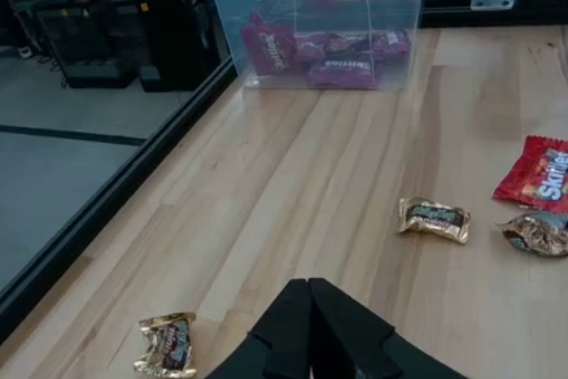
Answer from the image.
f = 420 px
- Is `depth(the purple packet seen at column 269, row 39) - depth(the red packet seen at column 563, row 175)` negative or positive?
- Positive.
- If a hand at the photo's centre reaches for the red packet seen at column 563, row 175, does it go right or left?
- Right.
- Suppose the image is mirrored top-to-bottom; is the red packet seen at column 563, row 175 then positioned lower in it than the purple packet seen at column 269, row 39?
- No.
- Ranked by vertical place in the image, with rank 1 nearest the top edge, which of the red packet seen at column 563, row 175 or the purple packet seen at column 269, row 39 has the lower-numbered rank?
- The purple packet.
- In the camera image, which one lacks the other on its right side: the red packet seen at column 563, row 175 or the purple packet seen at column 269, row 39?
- The red packet.
